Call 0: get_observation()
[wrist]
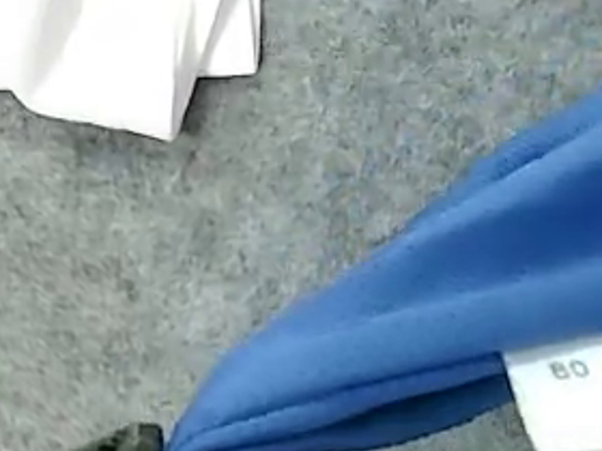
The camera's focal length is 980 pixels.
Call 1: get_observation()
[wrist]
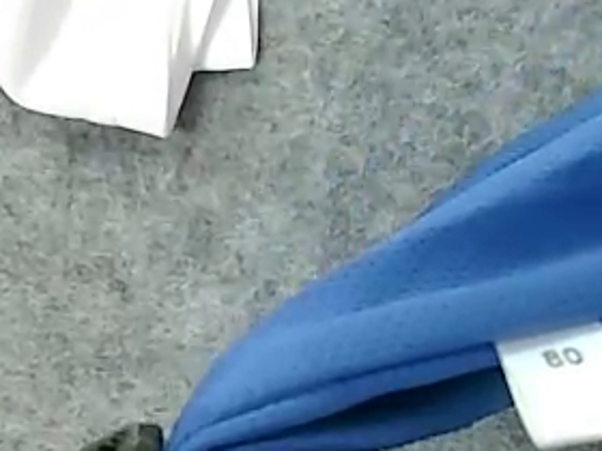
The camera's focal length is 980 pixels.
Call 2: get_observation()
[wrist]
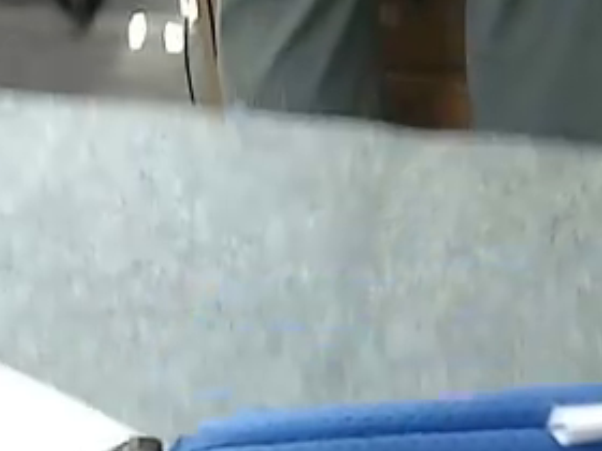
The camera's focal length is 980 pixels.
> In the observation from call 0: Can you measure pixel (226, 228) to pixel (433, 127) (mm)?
47
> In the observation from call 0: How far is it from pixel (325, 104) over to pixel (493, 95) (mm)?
33
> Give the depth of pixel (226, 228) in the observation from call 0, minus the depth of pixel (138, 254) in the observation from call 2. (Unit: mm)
-204
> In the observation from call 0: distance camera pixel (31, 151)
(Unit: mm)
207
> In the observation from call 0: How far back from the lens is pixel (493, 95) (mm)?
203
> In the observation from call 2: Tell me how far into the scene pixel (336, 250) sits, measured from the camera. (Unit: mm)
405
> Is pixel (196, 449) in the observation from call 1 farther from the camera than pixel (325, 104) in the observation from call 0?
no
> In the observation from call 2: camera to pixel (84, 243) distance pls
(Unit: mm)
415
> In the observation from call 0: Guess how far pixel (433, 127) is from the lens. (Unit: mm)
203
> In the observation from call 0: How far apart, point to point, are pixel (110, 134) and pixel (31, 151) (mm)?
18
